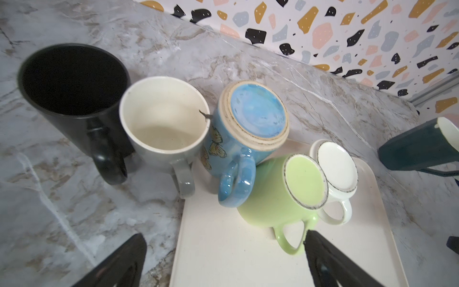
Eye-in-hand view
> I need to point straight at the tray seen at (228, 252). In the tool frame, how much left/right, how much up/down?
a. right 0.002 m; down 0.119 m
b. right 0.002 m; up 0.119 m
a. right 0.002 m; down 0.119 m
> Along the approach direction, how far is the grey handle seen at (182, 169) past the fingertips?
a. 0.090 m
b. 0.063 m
b. 0.063 m
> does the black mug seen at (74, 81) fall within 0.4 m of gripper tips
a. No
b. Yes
b. Yes
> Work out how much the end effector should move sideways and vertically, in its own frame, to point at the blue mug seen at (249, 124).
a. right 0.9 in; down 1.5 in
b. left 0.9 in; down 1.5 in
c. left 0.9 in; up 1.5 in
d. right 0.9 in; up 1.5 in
d. right 0.9 in; up 1.5 in
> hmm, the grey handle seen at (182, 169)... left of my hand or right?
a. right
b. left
b. left
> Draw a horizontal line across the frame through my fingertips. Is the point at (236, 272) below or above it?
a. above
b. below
b. below
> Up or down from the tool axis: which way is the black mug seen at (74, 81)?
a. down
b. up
b. up
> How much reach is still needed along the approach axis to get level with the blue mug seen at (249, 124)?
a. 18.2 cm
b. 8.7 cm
b. 8.7 cm
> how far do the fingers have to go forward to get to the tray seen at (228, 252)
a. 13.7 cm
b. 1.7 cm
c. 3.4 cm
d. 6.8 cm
d. 6.8 cm
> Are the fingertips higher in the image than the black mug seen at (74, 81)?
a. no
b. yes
a. no
